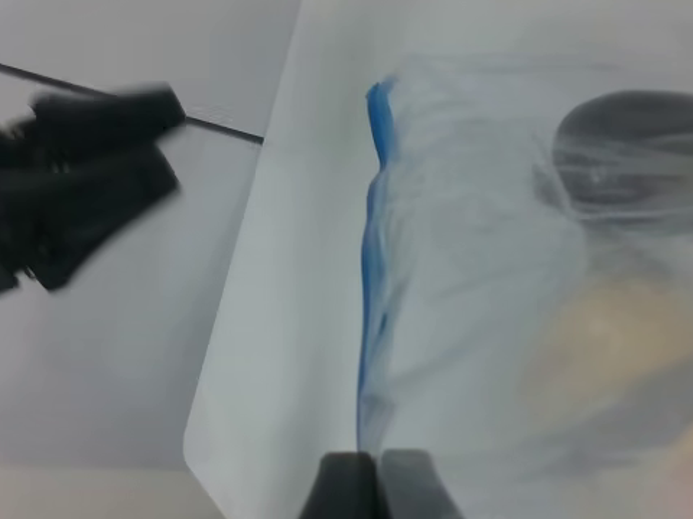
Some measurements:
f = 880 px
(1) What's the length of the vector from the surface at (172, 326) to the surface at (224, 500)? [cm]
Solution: Approximately 21.1 centimetres.
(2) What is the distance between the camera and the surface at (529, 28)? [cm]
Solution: Approximately 57.0 centimetres.
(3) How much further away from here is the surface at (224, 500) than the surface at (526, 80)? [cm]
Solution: Approximately 25.6 centimetres.
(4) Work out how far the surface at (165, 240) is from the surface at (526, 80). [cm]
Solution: Approximately 45.9 centimetres.
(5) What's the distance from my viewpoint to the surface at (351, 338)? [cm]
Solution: Approximately 67.8 centimetres.
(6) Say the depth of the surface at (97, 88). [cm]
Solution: Approximately 81.4 centimetres.
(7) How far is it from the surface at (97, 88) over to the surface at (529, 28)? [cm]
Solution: Approximately 42.1 centimetres.
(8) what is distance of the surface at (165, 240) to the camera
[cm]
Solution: Approximately 88.8 centimetres.
